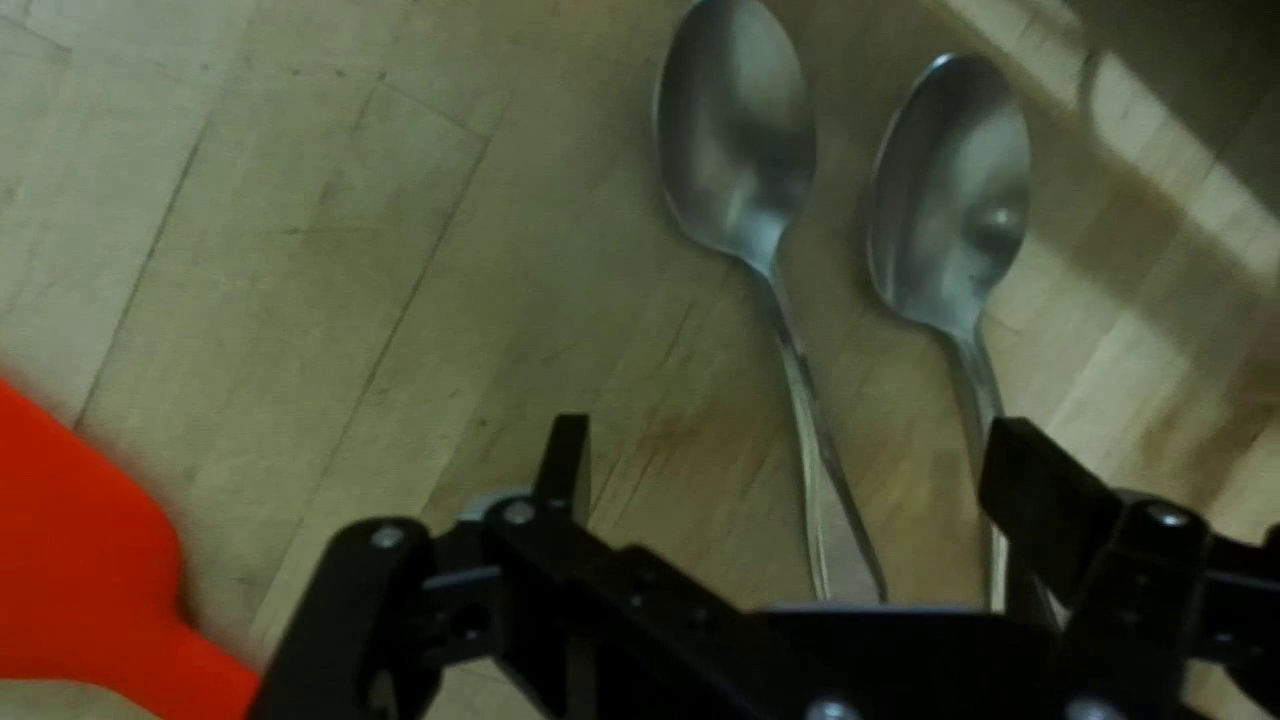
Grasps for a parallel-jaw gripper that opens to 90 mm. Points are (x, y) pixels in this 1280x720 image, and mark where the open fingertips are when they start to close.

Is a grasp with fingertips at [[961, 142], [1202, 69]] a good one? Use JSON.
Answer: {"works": false, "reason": "finger_hits_object"}

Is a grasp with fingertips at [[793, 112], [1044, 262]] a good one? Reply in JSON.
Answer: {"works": false, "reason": "blocked"}

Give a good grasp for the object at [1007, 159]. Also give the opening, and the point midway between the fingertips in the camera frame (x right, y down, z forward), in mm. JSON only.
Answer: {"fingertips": [[778, 233], [1072, 189]], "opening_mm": 74, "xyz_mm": [66, -35, 169]}

